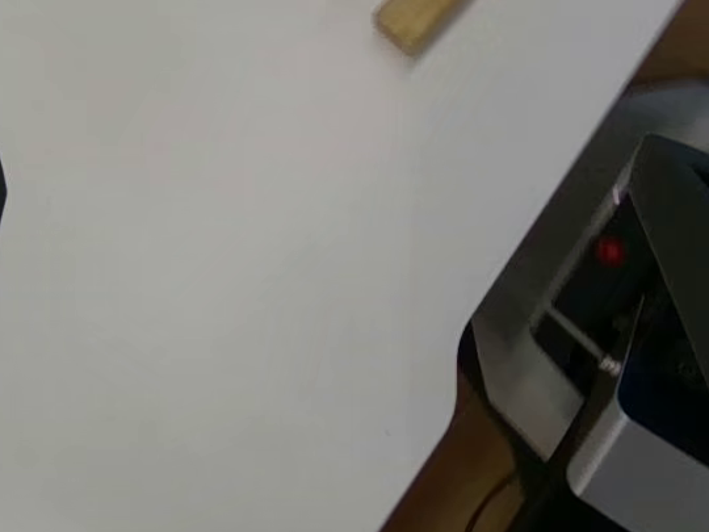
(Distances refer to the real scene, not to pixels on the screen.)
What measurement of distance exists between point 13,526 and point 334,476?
0.210 meters

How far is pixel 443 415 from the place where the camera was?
1.704 feet

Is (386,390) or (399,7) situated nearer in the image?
(399,7)

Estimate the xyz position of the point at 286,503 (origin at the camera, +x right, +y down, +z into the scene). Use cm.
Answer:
(-4.3, 14.4, 52.6)

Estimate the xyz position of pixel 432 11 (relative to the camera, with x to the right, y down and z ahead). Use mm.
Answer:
(43, -145, 478)

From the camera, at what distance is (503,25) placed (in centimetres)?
51.7

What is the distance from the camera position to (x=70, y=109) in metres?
0.522

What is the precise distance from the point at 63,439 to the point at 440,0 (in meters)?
0.354

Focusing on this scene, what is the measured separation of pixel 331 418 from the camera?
0.523 m

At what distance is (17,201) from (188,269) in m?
0.121

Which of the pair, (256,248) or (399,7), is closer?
(399,7)

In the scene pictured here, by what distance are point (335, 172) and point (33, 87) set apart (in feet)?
0.666

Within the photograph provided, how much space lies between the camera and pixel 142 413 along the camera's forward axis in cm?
52.8

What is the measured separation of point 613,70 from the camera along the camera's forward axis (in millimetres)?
514

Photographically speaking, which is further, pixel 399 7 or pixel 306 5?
pixel 306 5

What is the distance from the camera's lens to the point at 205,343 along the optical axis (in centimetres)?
52.4

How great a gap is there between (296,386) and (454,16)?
0.244 m

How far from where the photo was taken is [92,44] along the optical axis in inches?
20.44

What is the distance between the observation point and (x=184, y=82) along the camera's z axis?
51.8cm

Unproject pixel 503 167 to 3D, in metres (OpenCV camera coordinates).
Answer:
(0.088, -0.060, 0.519)

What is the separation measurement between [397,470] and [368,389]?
0.051 meters
